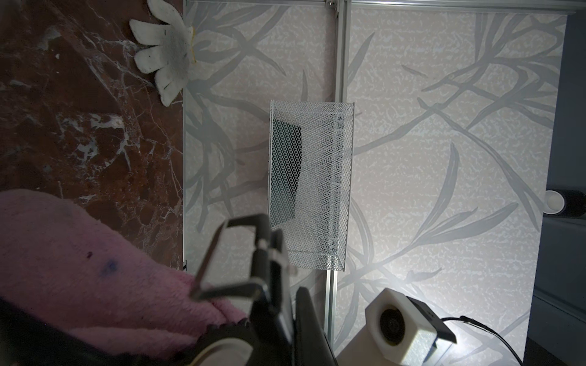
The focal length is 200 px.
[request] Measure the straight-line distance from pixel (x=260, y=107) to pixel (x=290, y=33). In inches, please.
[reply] 7.6 inches.
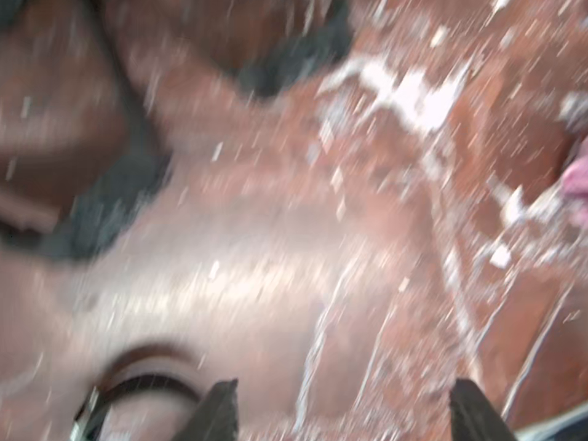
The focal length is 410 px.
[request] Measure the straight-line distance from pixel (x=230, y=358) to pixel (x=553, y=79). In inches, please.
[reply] 10.4 inches.
